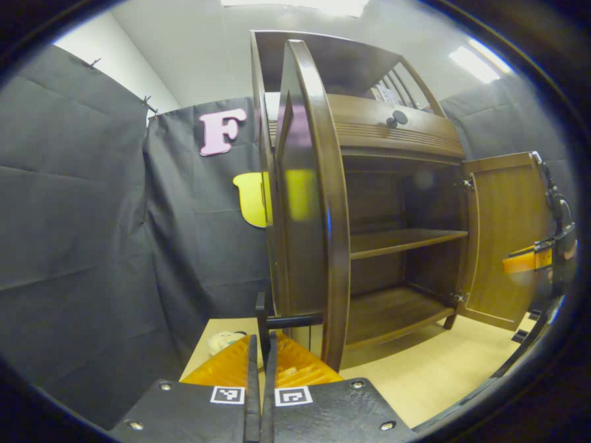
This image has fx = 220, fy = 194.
Question: Distance of the point at (78, 194) from the lens?
Answer: Roughly 21 inches.

Question: I'd like the distance from the camera to the point at (155, 321).
Answer: Roughly 33 inches.

Question: Work out how far the point at (195, 127) is from the camera's viewpoint.
Answer: Roughly 44 inches.

Question: Find the difference in distance from the camera, the point at (190, 130) versus the point at (142, 356).
Answer: Roughly 19 inches.

Question: Camera-to-point at (210, 239) range?
Answer: Roughly 43 inches.

Question: Measure how far the point at (210, 239) and the point at (142, 356) are from each other.
Answer: Roughly 34 inches.

Question: What depth would a depth sensor at the camera report for the point at (235, 227)?
Answer: Roughly 44 inches.

